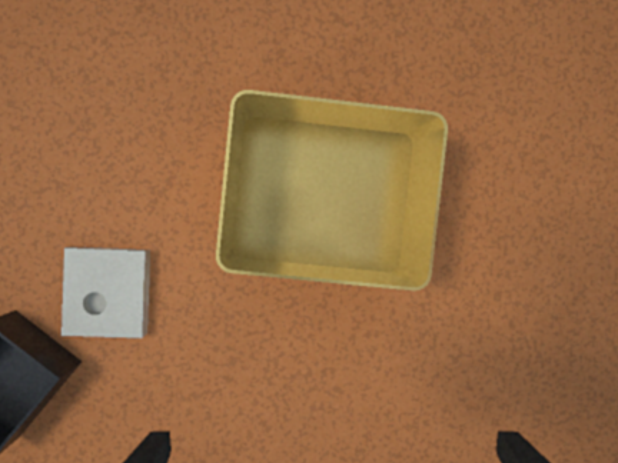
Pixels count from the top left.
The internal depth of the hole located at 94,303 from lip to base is 1.0 centimetres.
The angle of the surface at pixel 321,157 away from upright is 90°.
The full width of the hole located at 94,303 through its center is 1.8 centimetres.
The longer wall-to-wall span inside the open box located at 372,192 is 14.1 centimetres.
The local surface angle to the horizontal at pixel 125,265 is 0°.
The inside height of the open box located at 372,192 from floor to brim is 7.6 centimetres.
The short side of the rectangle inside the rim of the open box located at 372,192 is 11.7 centimetres.
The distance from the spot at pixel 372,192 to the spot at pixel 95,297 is 24.3 centimetres.
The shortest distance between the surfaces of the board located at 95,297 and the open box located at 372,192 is 6.5 centimetres.
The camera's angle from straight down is 4°.
